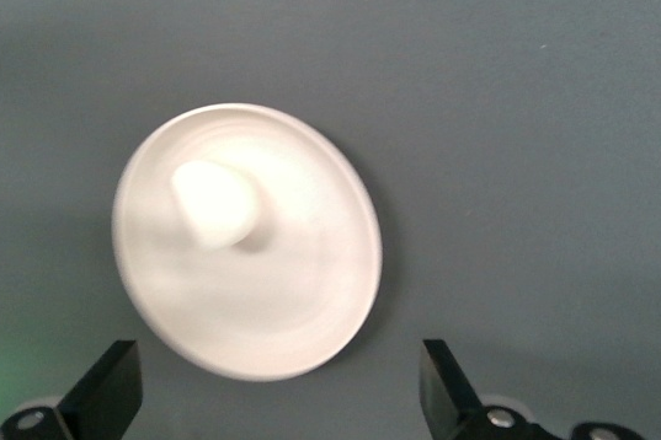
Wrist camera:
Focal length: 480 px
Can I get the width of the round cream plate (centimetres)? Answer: 20.0 centimetres.
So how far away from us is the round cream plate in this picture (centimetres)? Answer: 35.3 centimetres.
